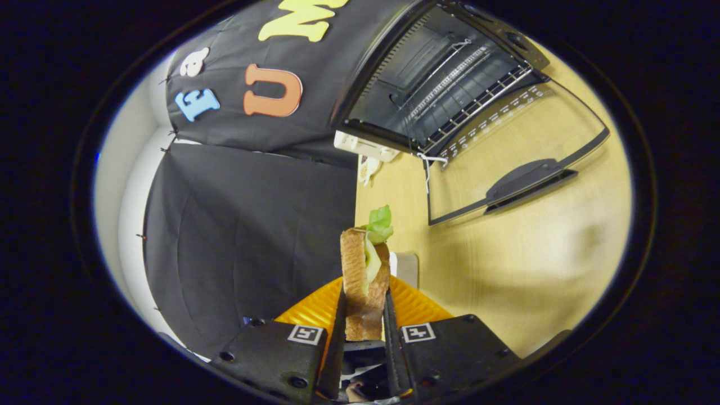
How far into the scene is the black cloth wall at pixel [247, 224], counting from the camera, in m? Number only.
0.783
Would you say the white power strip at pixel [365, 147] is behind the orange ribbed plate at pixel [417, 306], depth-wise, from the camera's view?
Yes.
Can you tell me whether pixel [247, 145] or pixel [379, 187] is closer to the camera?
pixel [379, 187]
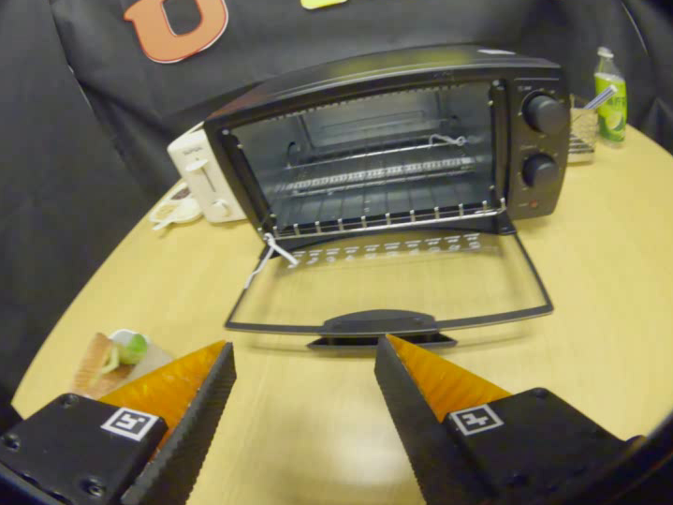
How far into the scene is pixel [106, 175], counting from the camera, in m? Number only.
0.699
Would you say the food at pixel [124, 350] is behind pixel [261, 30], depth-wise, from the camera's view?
No.
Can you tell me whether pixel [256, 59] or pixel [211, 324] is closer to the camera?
pixel [211, 324]
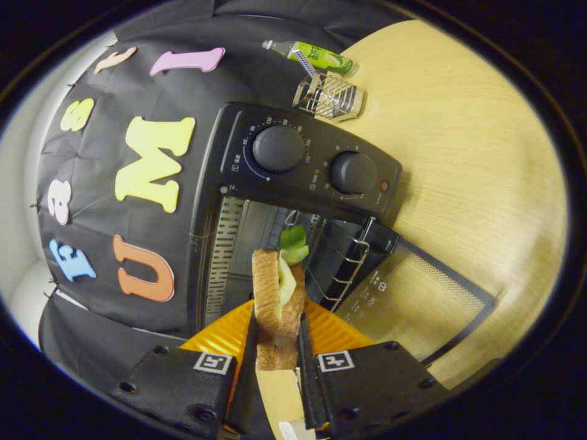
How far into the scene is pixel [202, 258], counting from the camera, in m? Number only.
0.140
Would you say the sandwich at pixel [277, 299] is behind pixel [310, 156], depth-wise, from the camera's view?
No.
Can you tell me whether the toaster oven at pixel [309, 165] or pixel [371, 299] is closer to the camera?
toaster oven at pixel [309, 165]
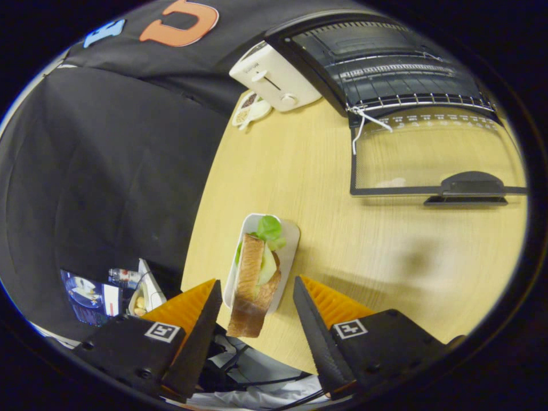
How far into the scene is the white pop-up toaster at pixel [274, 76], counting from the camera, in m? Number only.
0.247
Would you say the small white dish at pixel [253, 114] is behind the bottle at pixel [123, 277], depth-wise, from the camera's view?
No.
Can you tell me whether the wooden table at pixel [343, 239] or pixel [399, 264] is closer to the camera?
pixel [399, 264]
